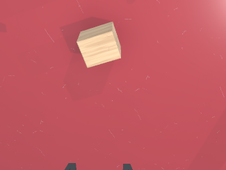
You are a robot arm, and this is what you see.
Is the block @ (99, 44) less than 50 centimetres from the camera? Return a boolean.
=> True
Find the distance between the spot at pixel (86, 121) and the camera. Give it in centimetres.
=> 37.6 centimetres
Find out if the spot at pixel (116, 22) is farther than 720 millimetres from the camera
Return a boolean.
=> False
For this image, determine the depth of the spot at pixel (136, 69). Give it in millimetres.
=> 335 millimetres
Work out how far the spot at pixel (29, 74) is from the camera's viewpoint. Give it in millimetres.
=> 340 millimetres
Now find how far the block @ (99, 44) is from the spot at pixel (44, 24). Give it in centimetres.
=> 7.6 centimetres
